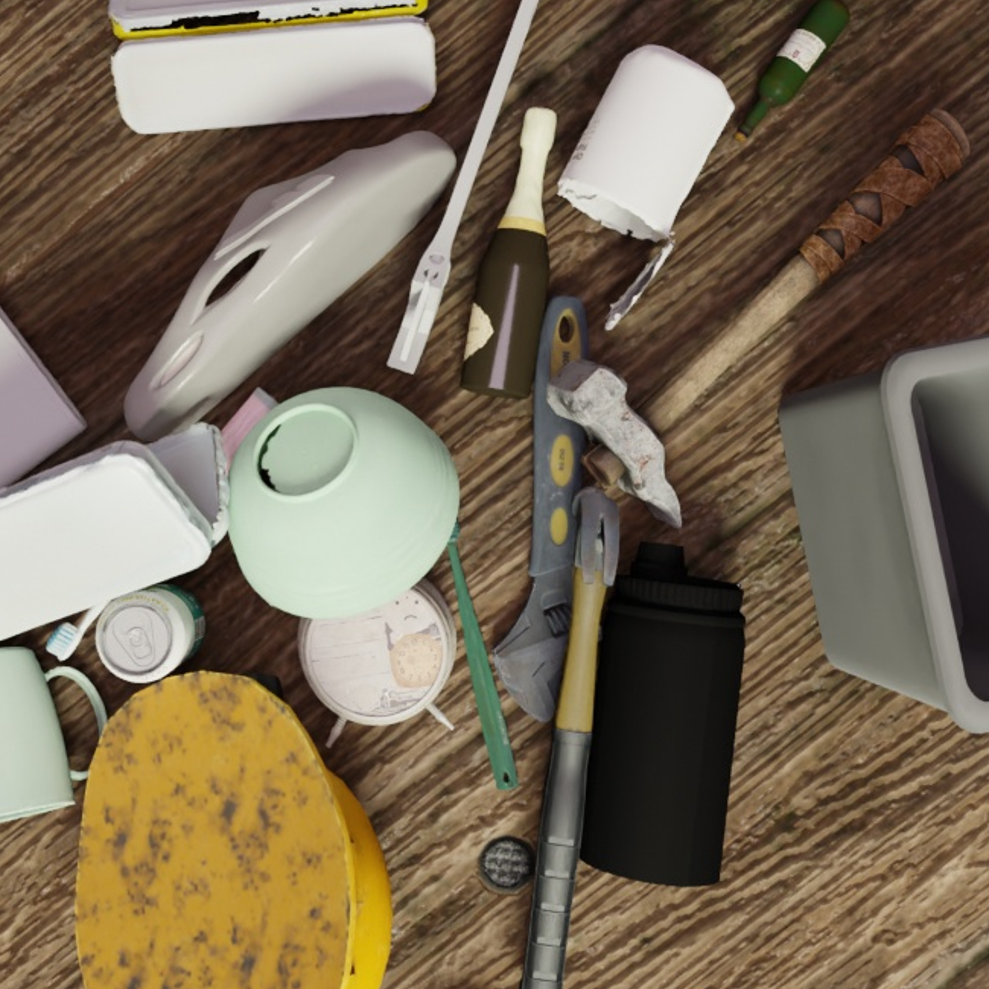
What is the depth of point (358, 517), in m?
0.809
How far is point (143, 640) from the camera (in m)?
0.847
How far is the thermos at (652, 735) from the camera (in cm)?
86.1
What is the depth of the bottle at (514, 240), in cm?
89.1
